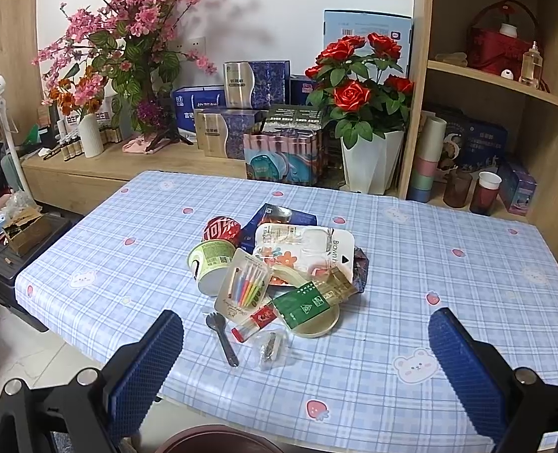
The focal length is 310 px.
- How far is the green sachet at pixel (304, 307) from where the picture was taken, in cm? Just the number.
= 40.0
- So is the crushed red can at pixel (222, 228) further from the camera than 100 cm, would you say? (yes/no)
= no
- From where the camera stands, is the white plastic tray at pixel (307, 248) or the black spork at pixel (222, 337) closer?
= black spork
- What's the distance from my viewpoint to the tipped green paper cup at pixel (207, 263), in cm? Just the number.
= 45.0
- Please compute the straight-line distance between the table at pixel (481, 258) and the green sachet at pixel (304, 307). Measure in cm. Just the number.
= 40.8
